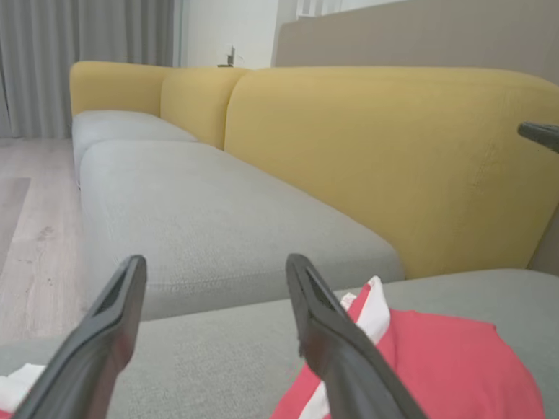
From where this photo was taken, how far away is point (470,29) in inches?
Its depth is about 39.9 inches.
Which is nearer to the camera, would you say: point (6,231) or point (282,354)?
Should be point (282,354).
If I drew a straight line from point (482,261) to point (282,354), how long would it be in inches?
Around 23.3 inches, point to point.
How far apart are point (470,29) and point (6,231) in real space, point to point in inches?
It comes to 64.3 inches.
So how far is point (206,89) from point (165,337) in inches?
That's roughly 62.4 inches.
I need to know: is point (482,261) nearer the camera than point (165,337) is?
nope
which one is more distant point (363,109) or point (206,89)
The farther one is point (206,89).
